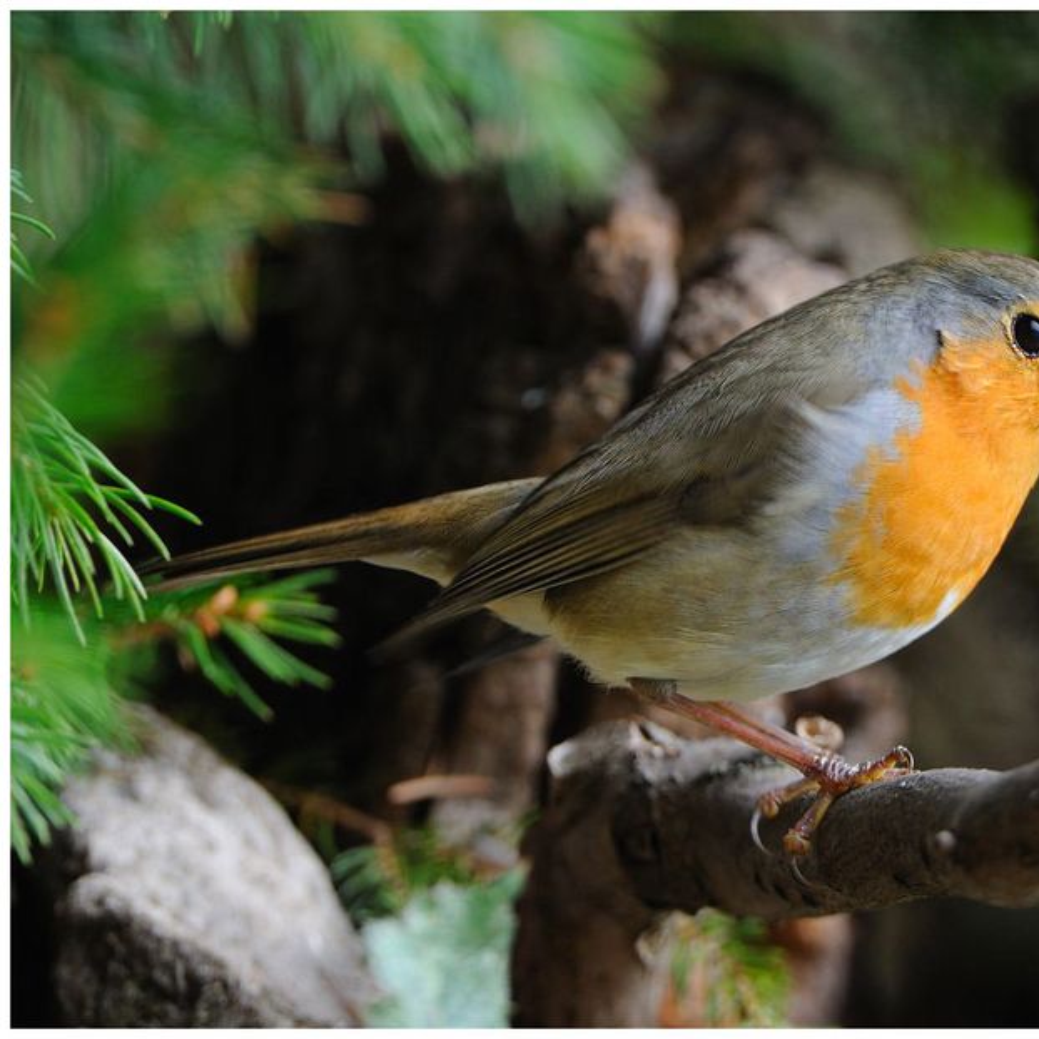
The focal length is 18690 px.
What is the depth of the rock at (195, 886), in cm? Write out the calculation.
Edge pixels: (52, 972), (372, 972)
Actual size ~ 3.4 cm
Size in the image = 372 - 52 = 320 px
Depth = focal length * actual size / size in the image = 18690 * 3.4 / 320 = 198.6 cm
